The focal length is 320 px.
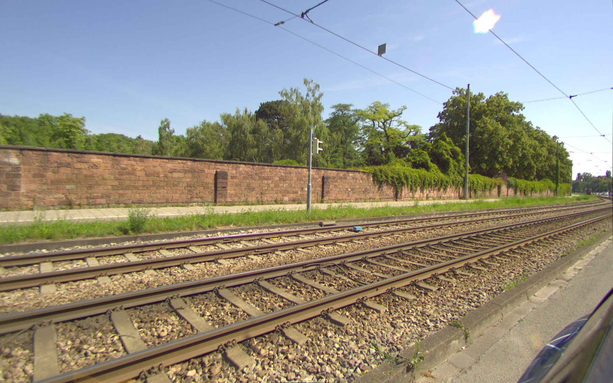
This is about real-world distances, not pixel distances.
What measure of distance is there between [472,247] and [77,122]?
245 ft

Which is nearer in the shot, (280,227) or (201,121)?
(280,227)

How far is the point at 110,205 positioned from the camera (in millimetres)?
12094

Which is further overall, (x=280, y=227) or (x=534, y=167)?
(x=534, y=167)

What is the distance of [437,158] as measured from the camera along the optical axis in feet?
101

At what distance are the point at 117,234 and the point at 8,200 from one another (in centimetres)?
594

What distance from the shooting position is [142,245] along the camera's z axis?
661cm

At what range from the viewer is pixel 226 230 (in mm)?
8731

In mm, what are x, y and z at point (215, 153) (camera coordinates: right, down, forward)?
(-16750, -6328, 61468)

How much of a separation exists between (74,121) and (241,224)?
67632mm

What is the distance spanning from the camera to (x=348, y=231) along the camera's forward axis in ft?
33.8

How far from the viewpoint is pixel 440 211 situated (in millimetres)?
16792

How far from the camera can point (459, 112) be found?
47.0 meters

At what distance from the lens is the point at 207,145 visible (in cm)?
6190

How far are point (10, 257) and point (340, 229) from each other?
8131 mm

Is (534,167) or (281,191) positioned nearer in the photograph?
(281,191)

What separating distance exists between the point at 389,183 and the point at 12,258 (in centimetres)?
2153

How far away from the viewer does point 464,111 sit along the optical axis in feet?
154

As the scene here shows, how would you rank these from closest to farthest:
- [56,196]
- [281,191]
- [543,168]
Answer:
[56,196]
[281,191]
[543,168]

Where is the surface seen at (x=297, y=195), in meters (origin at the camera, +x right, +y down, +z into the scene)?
(-0.27, 0.42, 18.00)

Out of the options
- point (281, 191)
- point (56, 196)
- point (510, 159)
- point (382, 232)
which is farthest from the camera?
point (510, 159)

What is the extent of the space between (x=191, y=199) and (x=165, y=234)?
6.63 meters

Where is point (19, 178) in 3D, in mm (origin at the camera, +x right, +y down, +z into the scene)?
(-9291, -303, 10413)
